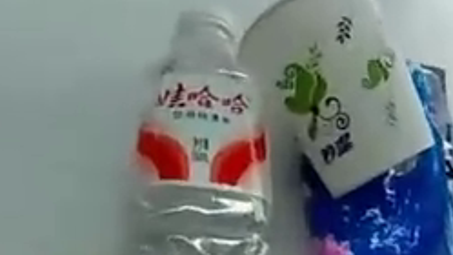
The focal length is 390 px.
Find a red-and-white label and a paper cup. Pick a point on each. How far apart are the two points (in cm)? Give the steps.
Red-and-white label: pixel (201, 137), depth ~ 12.5 cm
Paper cup: pixel (322, 61), depth ~ 14.4 cm
Difference across the image ~ 5.5 cm
Depth difference = 14.4 - 12.5 = 1.9 cm
Total distance = sqrt(difference across the image**2 + depth difference**2) = sqrt(5.5**2 + 1.9**2) = 5.8 cm
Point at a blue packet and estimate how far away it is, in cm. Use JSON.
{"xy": [392, 237], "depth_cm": 15.2}
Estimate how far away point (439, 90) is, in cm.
19.9
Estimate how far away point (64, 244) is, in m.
0.15
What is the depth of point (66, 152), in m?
0.17
